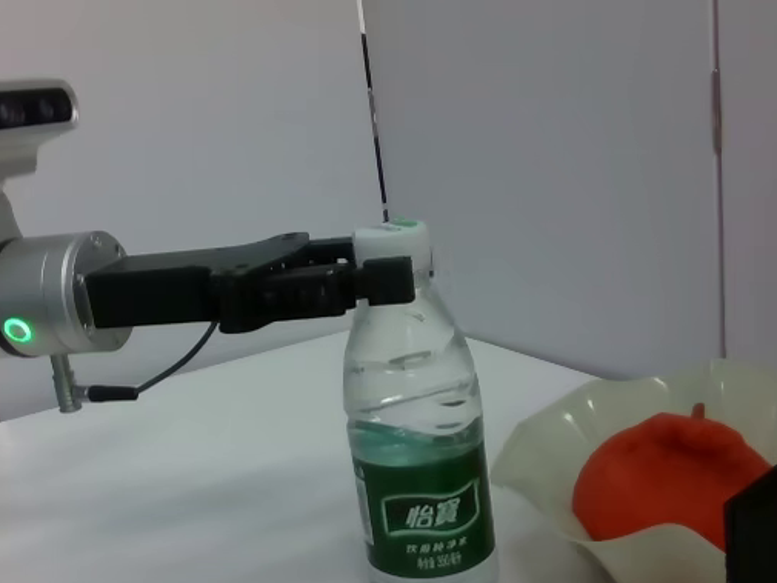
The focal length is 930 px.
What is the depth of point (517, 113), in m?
0.713
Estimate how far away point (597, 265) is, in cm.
67.9
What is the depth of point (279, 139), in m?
0.874
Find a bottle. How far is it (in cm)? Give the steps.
Position in the image: (416, 445)
Opposite edges: (348, 432), (481, 416)
Apparent size = sqrt((481 - 348)**2 + (432 - 416)**2) = 134 px
Real size ~ 5.7 cm
Depth = focal length * real size / apparent size = 930 * 5.7 / 134 = 39.6 cm
